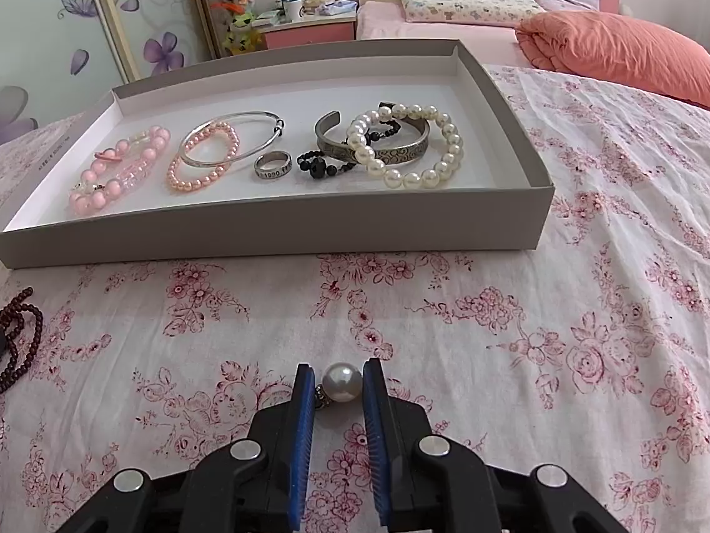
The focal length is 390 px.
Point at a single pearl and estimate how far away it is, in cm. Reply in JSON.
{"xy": [341, 382], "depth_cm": 11.9}
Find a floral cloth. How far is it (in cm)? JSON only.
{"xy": [621, 342], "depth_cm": 12.0}
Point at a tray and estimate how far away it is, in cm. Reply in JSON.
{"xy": [276, 239], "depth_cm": 15.7}
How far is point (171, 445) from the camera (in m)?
0.118
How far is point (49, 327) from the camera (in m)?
0.159
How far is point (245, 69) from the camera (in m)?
0.287
